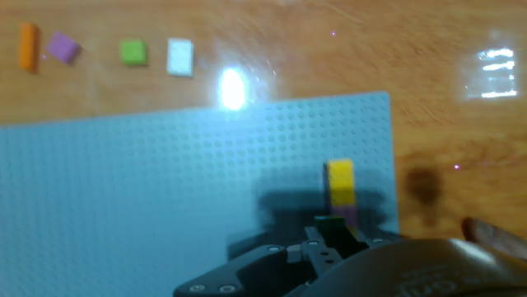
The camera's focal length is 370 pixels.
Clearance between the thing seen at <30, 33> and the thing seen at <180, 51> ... 9.0 cm
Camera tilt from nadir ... 2°
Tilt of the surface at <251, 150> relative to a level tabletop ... 0°
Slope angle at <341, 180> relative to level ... 4°
